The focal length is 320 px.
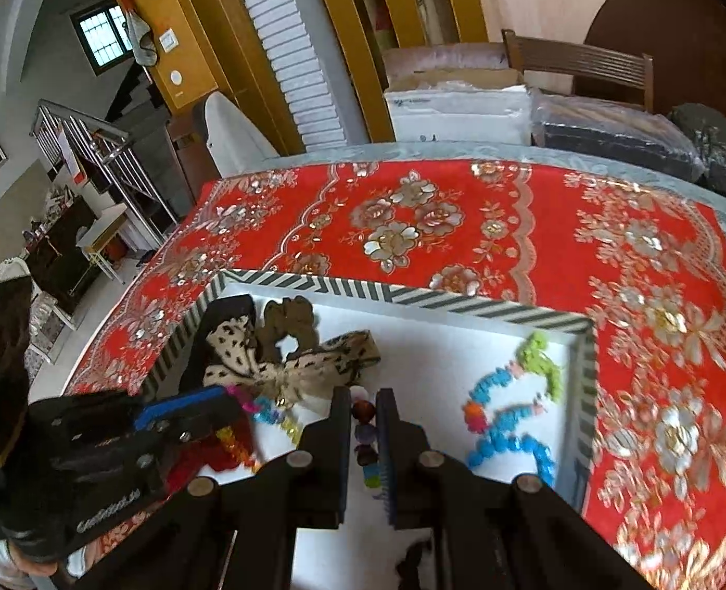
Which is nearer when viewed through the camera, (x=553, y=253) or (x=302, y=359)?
(x=302, y=359)

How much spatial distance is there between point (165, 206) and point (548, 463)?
98.11 inches

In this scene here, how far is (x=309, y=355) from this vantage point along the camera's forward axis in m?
0.22

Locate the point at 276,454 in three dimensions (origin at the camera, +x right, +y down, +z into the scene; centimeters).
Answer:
(-6.1, 11.2, 19.8)

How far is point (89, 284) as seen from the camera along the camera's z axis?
2.39 meters

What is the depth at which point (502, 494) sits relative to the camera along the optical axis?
6.3 centimetres

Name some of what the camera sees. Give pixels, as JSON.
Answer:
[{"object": "blue bracelets", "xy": [508, 427]}]

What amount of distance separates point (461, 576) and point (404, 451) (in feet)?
0.15

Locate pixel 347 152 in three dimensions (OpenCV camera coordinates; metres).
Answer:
(-0.025, -0.243, 0.507)

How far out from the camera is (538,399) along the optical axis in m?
0.17

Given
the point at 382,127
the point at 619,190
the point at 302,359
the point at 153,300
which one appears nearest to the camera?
the point at 302,359

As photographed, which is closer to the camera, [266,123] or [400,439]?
[400,439]

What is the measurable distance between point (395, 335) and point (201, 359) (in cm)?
15.6

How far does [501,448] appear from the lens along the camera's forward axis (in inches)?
6.36

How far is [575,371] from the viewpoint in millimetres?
174

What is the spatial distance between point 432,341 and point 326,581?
18.2cm

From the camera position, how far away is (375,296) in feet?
0.79

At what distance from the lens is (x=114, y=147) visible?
1.48 metres
